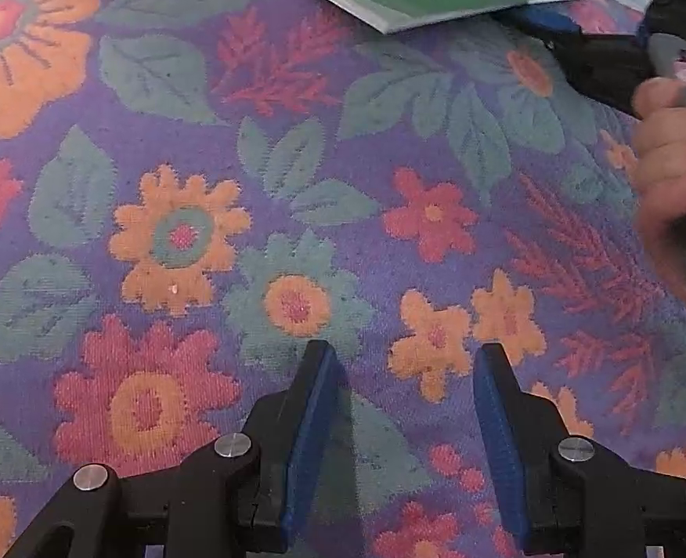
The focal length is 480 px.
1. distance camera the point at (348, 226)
15 cm.
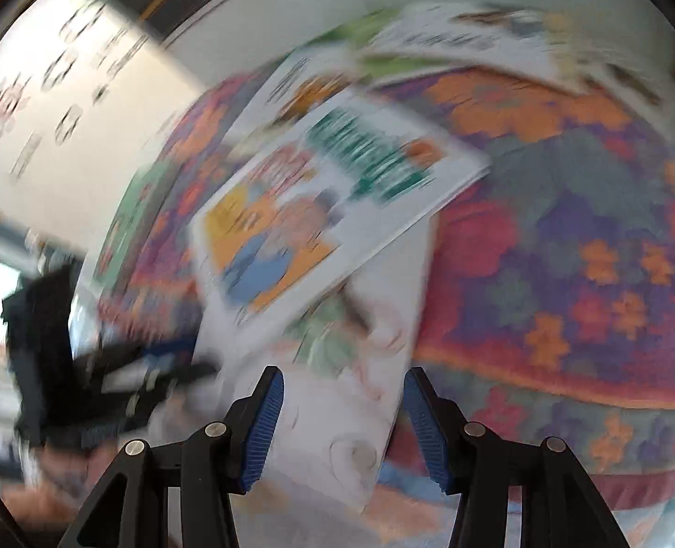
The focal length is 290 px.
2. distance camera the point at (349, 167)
21 cm.
